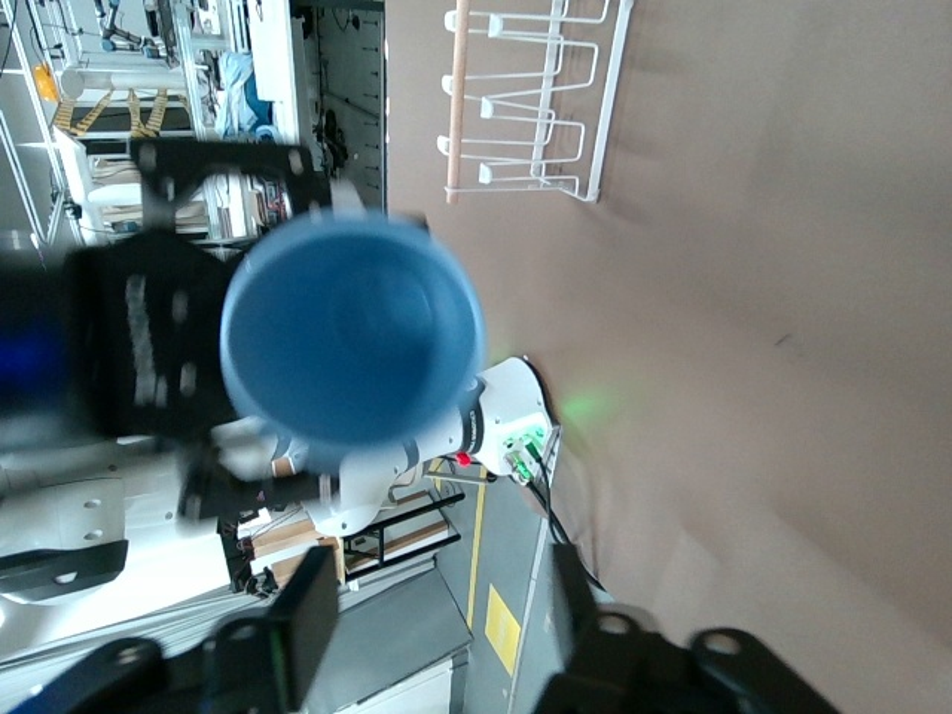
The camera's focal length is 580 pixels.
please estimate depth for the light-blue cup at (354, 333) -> 19.0cm.
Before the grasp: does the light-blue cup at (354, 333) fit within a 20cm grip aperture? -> Yep.
